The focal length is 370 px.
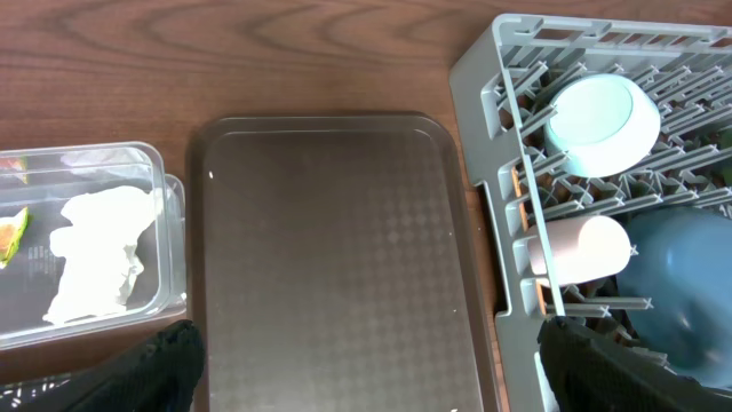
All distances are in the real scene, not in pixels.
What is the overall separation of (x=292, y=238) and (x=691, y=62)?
0.605 metres

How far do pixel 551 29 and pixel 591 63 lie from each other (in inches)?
4.55

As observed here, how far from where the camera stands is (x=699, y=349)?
1.161 ft

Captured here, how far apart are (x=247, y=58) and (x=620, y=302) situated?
49.0 centimetres

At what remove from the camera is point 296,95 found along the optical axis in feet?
1.421

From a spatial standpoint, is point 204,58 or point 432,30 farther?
point 432,30

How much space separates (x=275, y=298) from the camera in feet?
1.225

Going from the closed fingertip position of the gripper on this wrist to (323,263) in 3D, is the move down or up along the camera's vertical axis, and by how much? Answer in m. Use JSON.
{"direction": "down", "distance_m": 0.026}

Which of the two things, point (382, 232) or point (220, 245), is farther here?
point (382, 232)

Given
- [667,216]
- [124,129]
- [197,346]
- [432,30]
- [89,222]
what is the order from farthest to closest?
[432,30], [667,216], [124,129], [89,222], [197,346]

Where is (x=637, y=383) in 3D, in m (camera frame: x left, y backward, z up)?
(-0.045, -0.062, -0.030)

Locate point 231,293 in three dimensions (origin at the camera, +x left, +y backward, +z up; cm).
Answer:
(13.6, -36.5, -8.6)

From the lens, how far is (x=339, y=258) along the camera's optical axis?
0.397 m

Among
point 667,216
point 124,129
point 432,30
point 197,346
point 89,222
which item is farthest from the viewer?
point 432,30

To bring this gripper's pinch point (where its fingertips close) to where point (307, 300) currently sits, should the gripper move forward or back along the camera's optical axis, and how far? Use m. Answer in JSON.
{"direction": "forward", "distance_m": 0.284}

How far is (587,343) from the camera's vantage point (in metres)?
0.076

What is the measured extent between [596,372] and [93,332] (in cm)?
39.7

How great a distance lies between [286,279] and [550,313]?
0.850 ft

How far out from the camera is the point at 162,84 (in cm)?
40.2

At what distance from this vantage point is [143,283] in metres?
0.341

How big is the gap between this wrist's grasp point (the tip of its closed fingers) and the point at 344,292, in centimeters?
30.1

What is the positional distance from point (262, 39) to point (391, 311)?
1.145ft

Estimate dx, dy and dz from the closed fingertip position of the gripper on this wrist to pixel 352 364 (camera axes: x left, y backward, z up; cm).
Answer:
(1.5, -27.9, -12.5)

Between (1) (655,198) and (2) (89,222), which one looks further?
(1) (655,198)

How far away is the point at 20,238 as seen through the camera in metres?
0.311

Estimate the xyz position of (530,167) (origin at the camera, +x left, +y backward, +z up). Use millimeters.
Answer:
(-157, -360, 38)

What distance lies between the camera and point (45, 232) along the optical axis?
13.00 inches
